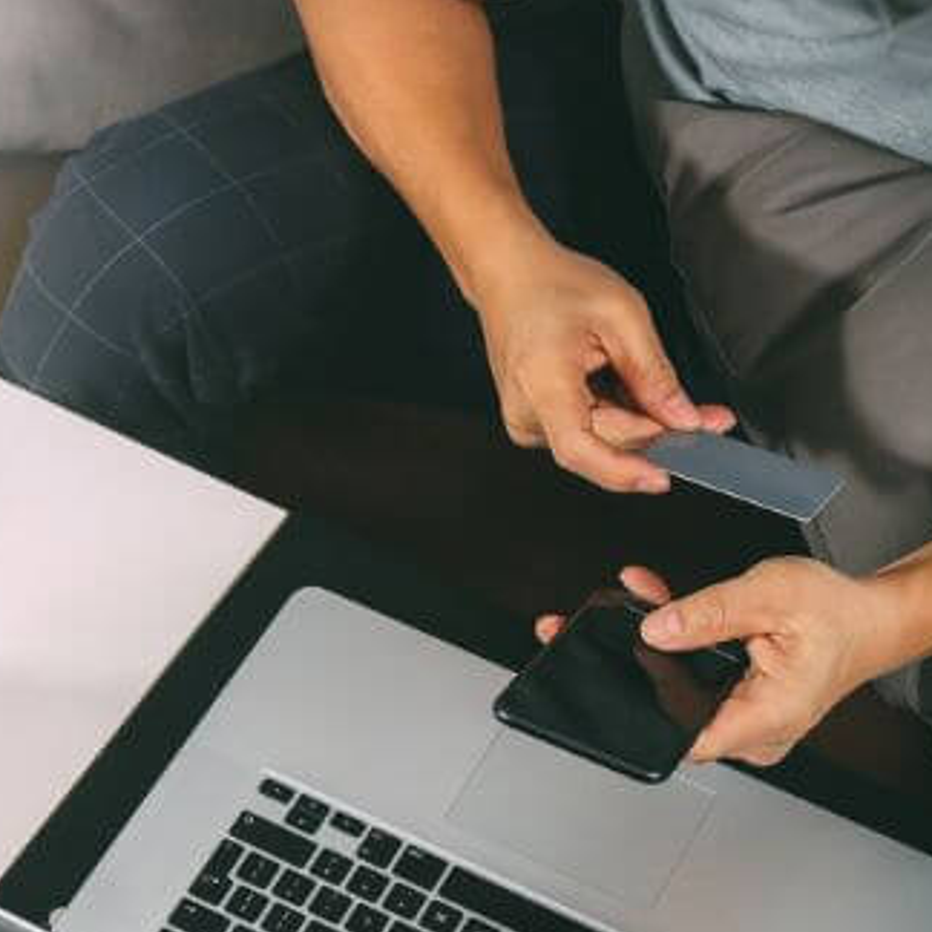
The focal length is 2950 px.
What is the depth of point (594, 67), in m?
1.636
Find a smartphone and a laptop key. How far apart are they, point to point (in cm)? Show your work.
Smartphone: pixel (619, 691), depth ≈ 129.2 cm
Laptop key: pixel (536, 921), depth ≈ 127.9 cm
Gap across the image ≈ 10.6 cm
Depth gap = 129.2 − 127.9 = 1.3 cm
Distance = √(gap across the image² + depth gap²) = √(10.6² + 1.3²) = 10.7 cm
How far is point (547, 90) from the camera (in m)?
1.619
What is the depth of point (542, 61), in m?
1.630
